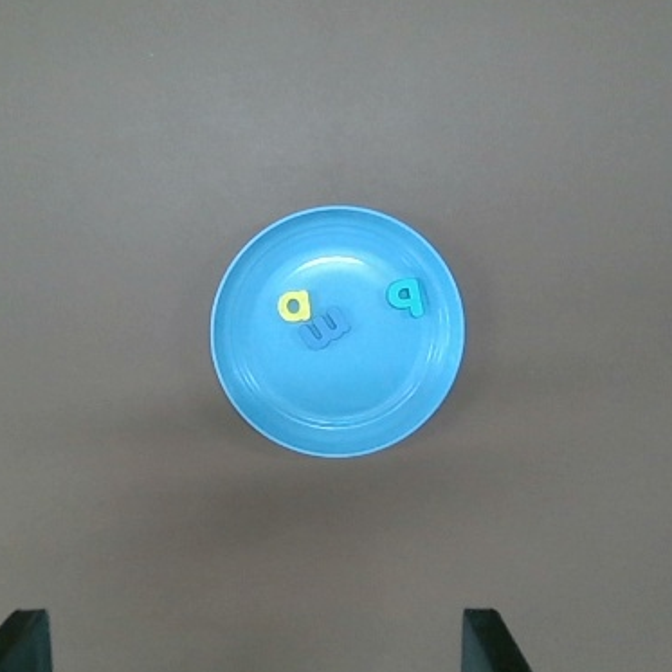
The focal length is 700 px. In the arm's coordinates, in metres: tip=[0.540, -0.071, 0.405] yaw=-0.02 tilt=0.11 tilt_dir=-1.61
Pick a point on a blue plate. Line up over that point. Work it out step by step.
Blue plate: at (339, 321)
Spot straight below the gripper: (290, 340)
Gap right in the picture ≈ 0.040 m
Gap up in the picture ≈ 0.014 m
Picture right, in the arm's axes = (cos(yaw), sin(yaw)) = (cos(-0.02), sin(-0.02)) = (1.000, -0.020)
Picture up, in the arm's axes = (-sin(yaw), cos(yaw)) = (0.020, 1.000)
Move = gap right × picture right + gap up × picture up = 0.040 × (1.000, -0.020) + 0.014 × (0.020, 1.000) = (0.040, 0.013) m
Goal = tip + move = (0.540, -0.071) + (0.040, 0.013) = (0.580, -0.058) m
Distance to move = √(0.040² + 0.013²) = 0.042 m
Lined up before moving (within 0.02 m)? 0.042 ≥ 0.02, so no
